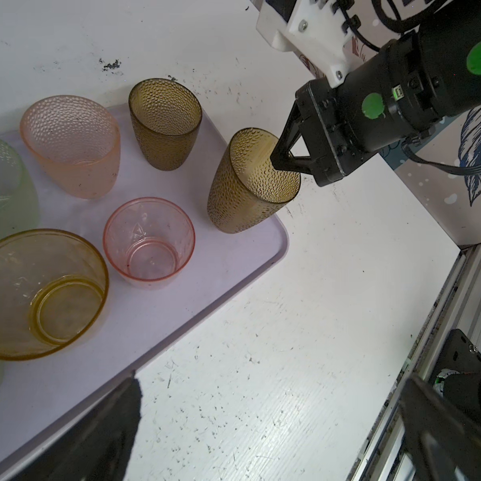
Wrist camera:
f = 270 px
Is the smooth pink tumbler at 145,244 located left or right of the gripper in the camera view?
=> left
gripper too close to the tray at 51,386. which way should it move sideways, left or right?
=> right
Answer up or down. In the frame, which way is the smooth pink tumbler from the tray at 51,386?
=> up
